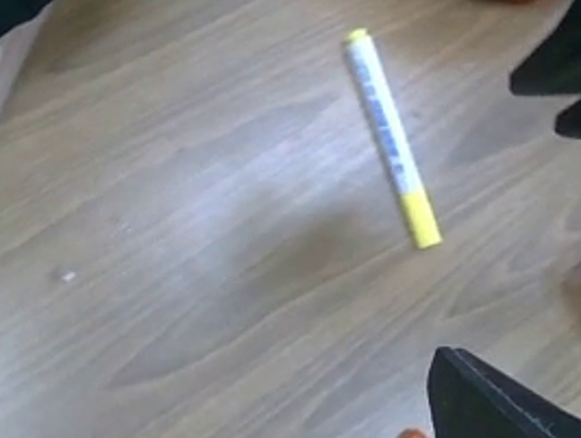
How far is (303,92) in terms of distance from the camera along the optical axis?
1.501ft

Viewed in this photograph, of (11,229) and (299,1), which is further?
(299,1)

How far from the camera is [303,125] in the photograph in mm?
452

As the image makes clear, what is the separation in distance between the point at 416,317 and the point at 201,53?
0.578ft

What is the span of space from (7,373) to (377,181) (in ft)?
0.694

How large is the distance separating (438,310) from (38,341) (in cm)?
20.4

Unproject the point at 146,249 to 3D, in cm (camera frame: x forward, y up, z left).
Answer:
(41.0, -1.5, 7.0)

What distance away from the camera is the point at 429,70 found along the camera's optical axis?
1.589ft

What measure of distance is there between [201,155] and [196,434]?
0.452 ft

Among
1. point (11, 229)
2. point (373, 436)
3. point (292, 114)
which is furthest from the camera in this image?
point (292, 114)

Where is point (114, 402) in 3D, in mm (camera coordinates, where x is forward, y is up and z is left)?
(387, -85, 82)

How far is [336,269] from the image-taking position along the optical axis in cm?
43.8

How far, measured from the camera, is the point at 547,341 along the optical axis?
463 mm

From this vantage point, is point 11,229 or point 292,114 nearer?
point 11,229

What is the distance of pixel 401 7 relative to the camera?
0.489m

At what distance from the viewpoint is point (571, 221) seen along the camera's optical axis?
48.7 cm

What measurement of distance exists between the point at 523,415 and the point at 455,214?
361 millimetres

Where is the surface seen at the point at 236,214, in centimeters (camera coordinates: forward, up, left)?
(42.9, 0.2, 2.8)

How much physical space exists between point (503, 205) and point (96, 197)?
0.221m

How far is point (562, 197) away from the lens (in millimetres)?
489

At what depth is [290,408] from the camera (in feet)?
1.352

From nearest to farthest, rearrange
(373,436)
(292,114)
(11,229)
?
(11,229), (373,436), (292,114)

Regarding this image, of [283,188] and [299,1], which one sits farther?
[299,1]
